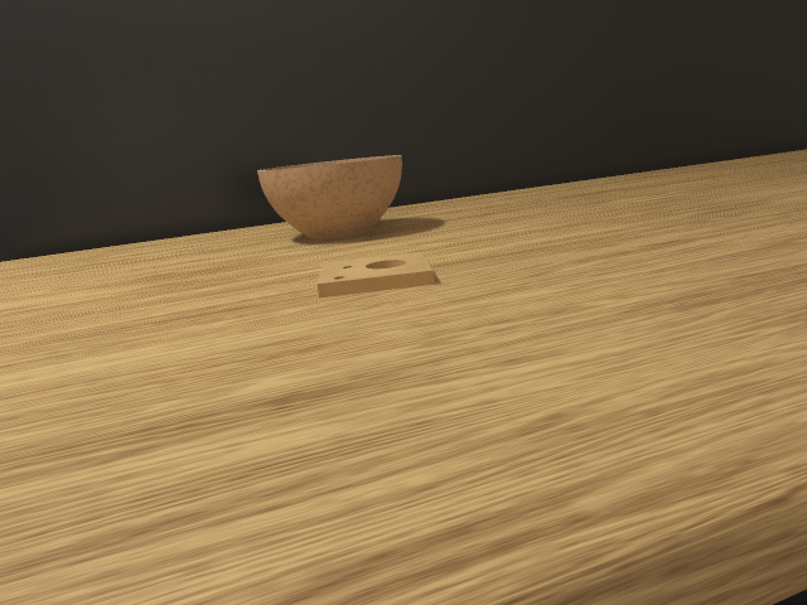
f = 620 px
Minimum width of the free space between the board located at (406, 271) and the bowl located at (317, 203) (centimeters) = 13.9
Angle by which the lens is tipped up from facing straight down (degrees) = 75
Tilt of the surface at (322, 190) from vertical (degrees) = 17
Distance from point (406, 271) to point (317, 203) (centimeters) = 21.6
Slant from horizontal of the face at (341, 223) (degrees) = 47
